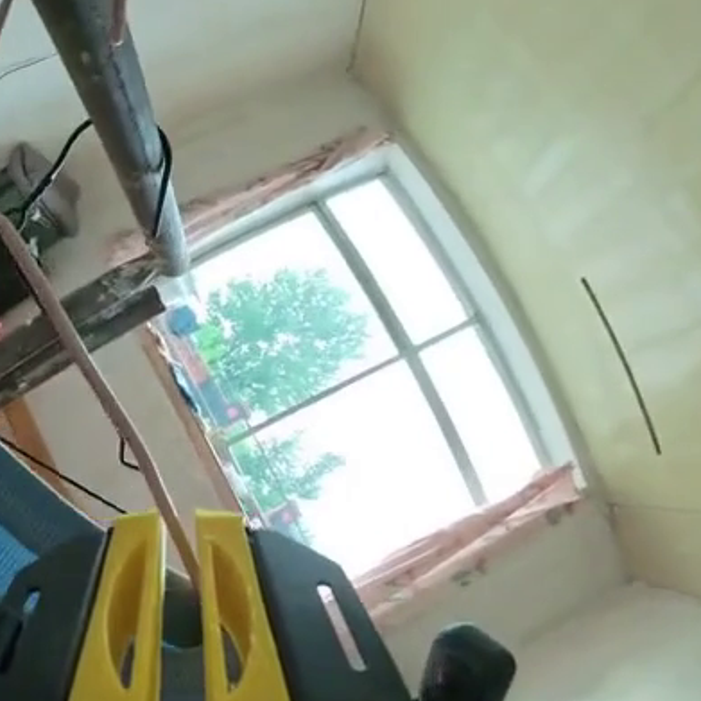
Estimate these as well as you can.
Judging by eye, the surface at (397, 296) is 3.15 meters from the camera.
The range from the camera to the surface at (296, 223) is 3.14 meters.
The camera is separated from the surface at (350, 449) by 2.86 meters.
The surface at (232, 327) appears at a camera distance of 2.91 meters.
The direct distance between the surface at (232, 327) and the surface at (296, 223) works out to 0.77 meters.
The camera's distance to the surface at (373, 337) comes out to 3.06 meters.
